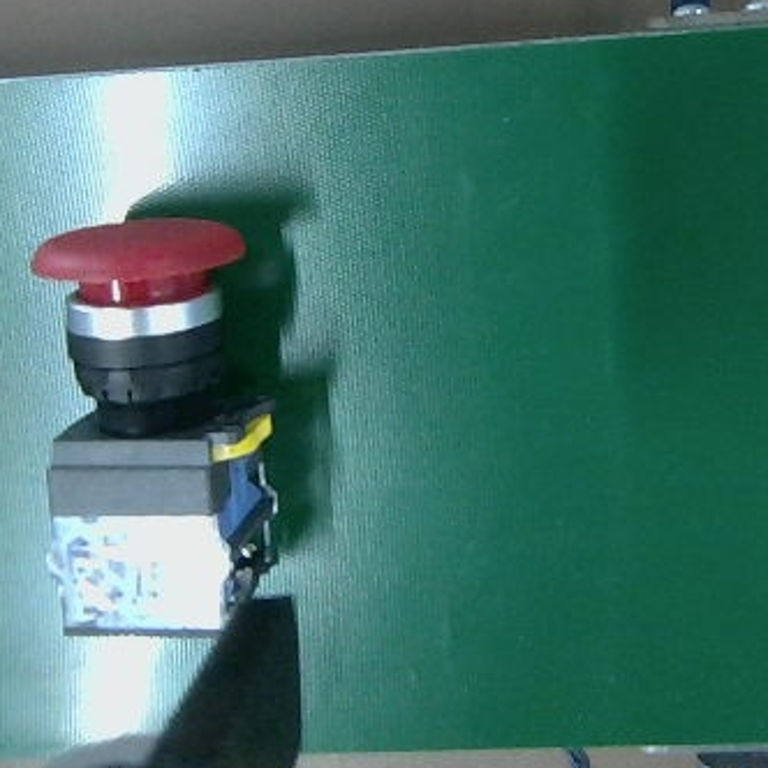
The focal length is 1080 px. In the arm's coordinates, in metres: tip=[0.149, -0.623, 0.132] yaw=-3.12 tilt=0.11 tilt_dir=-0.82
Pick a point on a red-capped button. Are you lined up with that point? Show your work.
Red-capped button: pixel (151, 262)
Spot straight below the gripper: (620, 492)
Offset right in the image ≈ -0.091 m
Offset up in the image ≈ 0.052 m
Image right, in the arm's axes = (cos(yaw), sin(yaw)) = (cos(-3.12), sin(-3.12)) = (-1.000, -0.022)
Image up, in the arm's axes = (-sin(yaw), cos(yaw)) = (0.022, -1.000)
Move = offset right × image right + offset up × image up = -0.091 × (-1.000, -0.022) + 0.052 × (0.022, -1.000) = (0.092, -0.050) m
Target = tip + move = (0.149, -0.623) + (0.092, -0.050) = (0.241, -0.673) m
Distance to move = √(0.092² + (-0.050)²) = 0.105 m
Lined up (within 0.02 m)? 0.105 ≥ 0.02, so no
